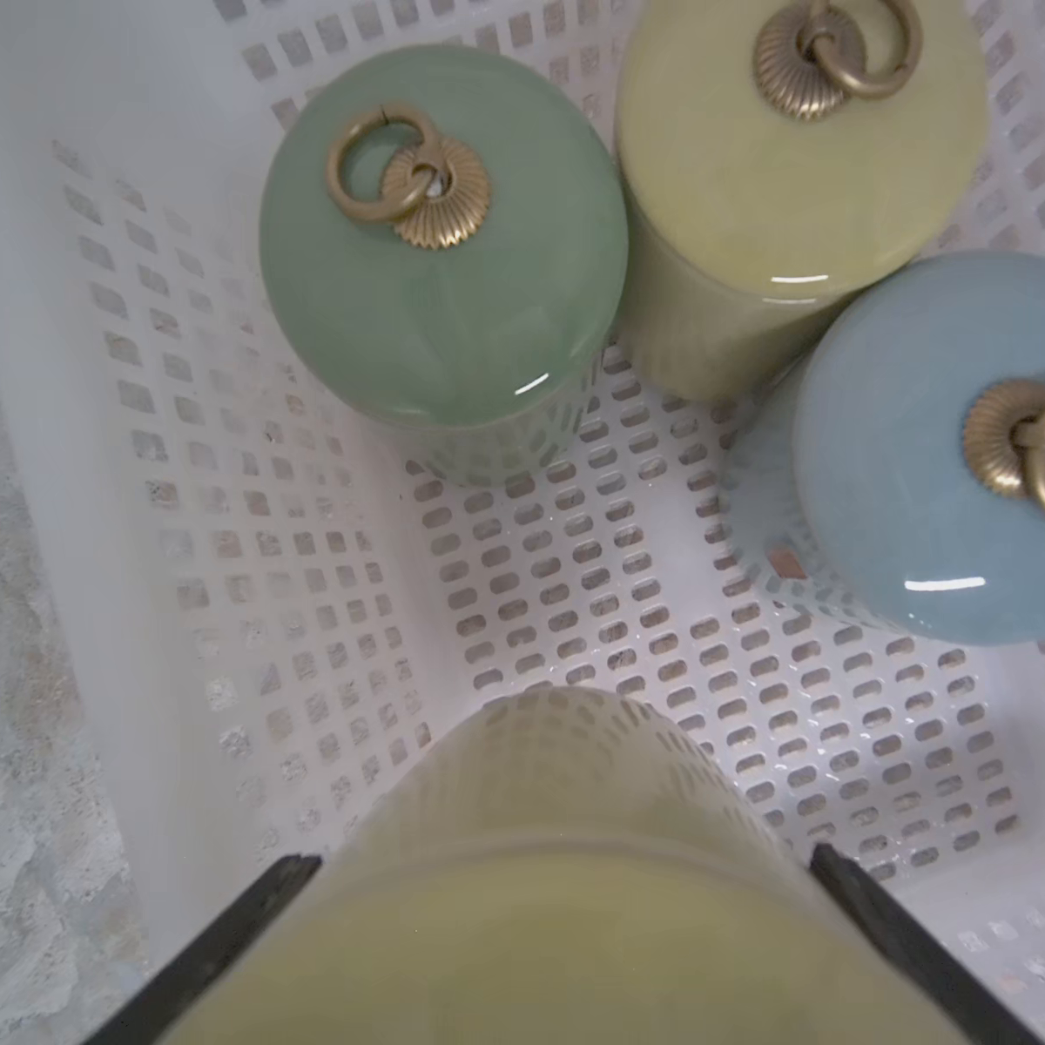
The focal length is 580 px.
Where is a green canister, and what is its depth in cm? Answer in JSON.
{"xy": [438, 272], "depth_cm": 11.8}
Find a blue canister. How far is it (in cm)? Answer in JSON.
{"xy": [981, 454], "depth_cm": 11.7}
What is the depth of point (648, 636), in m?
0.20
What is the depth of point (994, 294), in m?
0.12
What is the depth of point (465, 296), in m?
0.12
